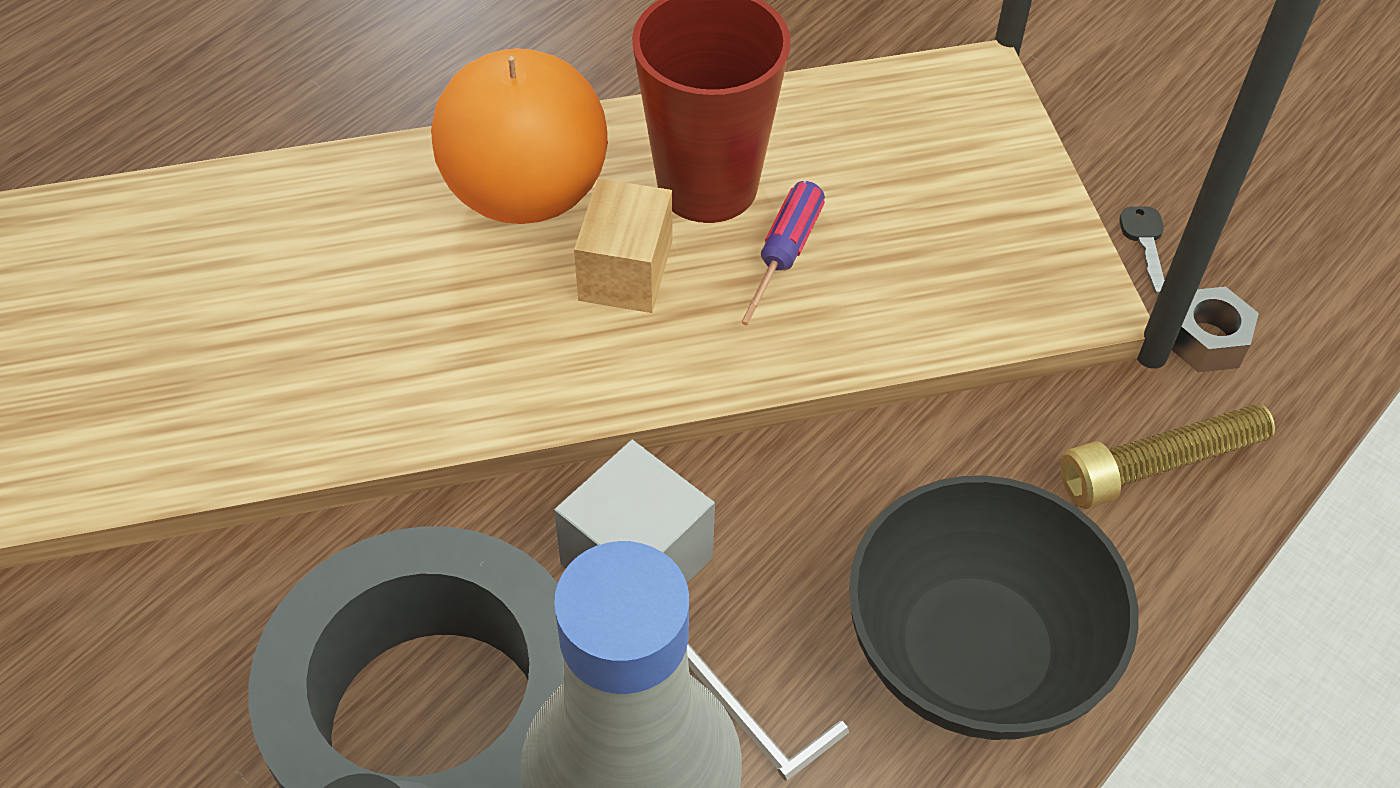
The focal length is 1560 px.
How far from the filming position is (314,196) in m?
0.71

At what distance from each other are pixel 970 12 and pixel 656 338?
27.6 cm

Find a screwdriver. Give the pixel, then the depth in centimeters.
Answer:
(788,234), 67.8 centimeters

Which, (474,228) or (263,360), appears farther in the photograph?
(474,228)

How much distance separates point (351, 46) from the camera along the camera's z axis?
78.7 centimetres

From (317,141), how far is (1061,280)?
35.5cm

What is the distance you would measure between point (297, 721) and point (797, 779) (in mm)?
178

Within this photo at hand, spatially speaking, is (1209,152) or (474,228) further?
(1209,152)

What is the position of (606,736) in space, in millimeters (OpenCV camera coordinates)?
(-22, 82, 373)

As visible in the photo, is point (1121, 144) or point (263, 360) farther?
point (1121, 144)

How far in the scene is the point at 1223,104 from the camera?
0.77m

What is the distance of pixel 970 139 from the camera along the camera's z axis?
735mm

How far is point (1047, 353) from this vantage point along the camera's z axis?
0.66 meters

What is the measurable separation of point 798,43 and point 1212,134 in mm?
208

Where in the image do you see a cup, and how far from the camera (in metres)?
(707, 124), 0.642 metres

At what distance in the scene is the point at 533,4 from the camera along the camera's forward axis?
0.81 meters

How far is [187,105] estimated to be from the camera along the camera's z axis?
0.76 metres

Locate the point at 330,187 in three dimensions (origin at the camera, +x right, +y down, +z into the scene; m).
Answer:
(-0.168, -0.094, 0.712)

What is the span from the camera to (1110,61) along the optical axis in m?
0.79
